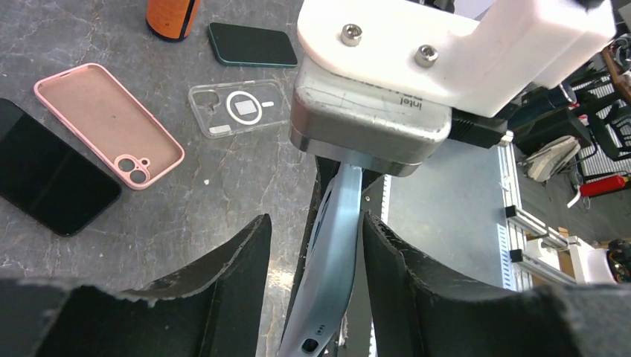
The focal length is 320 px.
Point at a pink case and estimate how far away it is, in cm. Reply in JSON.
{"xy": [108, 123], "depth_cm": 36.3}
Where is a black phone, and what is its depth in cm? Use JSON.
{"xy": [52, 178], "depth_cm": 31.5}
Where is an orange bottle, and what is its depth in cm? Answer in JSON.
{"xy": [170, 15], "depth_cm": 40.4}
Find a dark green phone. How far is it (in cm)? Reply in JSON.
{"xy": [251, 44], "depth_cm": 52.0}
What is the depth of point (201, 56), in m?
0.47
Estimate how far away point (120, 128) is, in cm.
36.9
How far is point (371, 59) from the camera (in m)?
0.08
